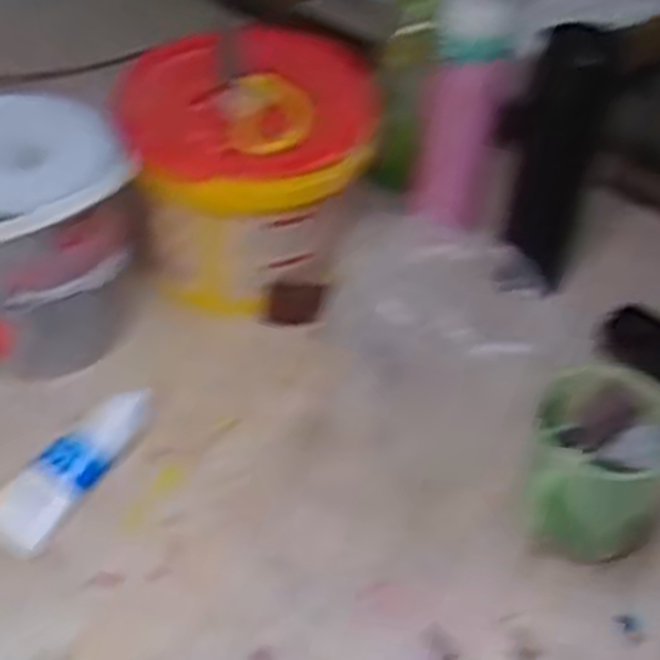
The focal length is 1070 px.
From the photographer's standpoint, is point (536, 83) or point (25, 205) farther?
point (536, 83)

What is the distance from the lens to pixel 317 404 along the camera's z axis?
33.41 inches

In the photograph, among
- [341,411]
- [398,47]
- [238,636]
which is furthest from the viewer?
[398,47]

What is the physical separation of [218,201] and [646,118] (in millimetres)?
584

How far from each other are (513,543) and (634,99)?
0.618 metres

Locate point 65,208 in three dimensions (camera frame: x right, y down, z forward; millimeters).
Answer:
(-186, -86, 742)

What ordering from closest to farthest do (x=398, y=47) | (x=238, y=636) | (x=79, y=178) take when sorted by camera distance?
(x=238, y=636)
(x=79, y=178)
(x=398, y=47)

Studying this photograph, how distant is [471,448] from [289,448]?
0.139 m

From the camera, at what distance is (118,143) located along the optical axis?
2.666ft

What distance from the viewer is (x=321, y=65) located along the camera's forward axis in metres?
0.905

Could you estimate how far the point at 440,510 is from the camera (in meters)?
0.786

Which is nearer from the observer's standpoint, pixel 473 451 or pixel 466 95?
pixel 473 451

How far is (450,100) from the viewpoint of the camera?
1.095 metres

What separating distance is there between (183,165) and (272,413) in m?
0.205

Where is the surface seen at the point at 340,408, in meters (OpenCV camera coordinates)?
(0.008, 0.062, 0.845)

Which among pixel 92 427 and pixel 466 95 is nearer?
pixel 92 427

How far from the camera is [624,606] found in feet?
2.402

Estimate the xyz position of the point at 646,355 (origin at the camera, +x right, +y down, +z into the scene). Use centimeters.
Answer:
(26.5, 2.2, 91.5)

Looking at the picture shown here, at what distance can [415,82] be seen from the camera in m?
1.023

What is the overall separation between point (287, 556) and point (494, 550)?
0.485 feet

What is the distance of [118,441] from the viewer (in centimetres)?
78.3

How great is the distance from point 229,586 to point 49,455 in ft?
0.532

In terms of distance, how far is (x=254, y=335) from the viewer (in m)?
0.901
